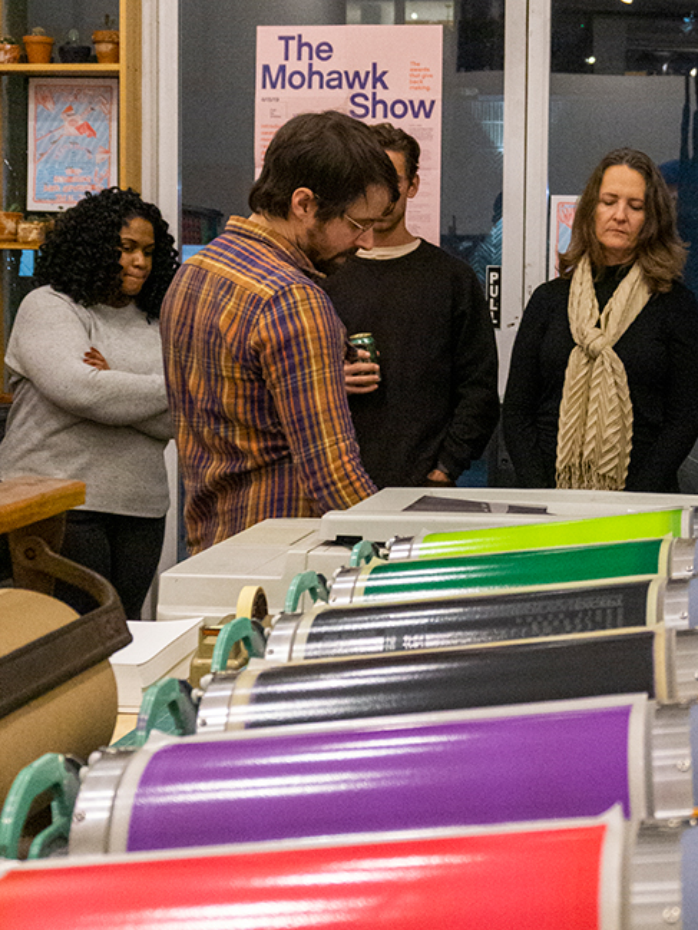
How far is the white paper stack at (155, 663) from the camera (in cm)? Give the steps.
Endpoints: (135, 620), (135, 713)
Physical span ~ 9.5 cm
Span in pixels = 713 - 620 = 93 px
Focal length ~ 1420 px
Depth = focal length * physical span / span in pixels = 1420 * 9.5 / 93 = 145.1 cm
